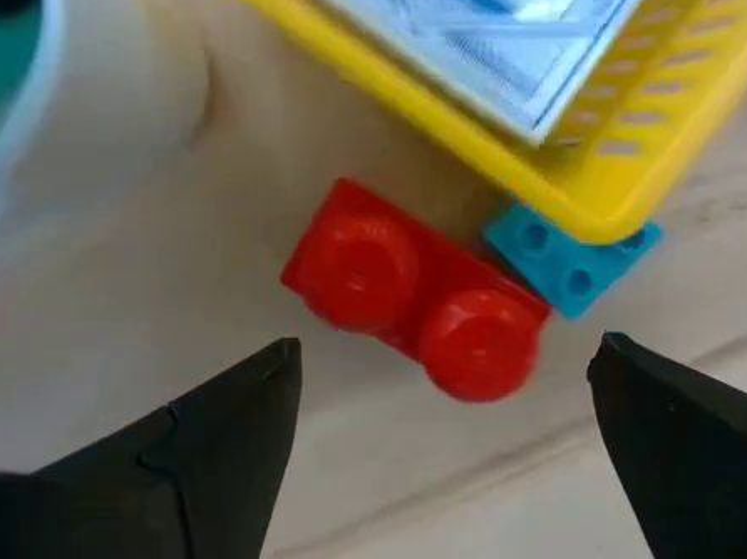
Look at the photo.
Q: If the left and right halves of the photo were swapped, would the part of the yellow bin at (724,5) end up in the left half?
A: yes
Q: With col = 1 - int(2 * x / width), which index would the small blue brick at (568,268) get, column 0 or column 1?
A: column 0
